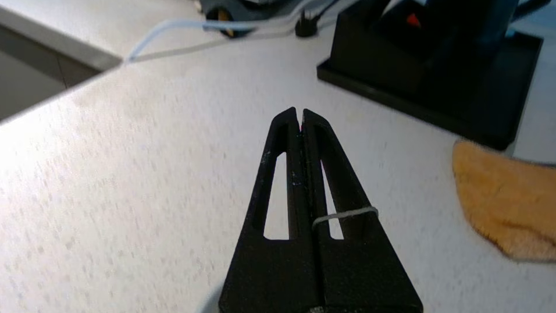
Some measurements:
In this image, the depth of the spot at pixel column 436, row 203 is roughly 14.0 inches.
Weighing the spot at pixel column 103, row 252 against the spot at pixel column 213, row 181 for camera distance, the nearer is the spot at pixel column 103, row 252.
The spot at pixel column 213, row 181 and the spot at pixel column 334, row 266 sit about 11.1 inches from each other.
Of the spot at pixel column 334, row 266 and the spot at pixel column 456, row 117, the lower depth value goes to the spot at pixel column 334, row 266.
Measured in 3D, the distance from the spot at pixel column 456, row 117 to the spot at pixel column 84, row 34 is 21.1 inches.
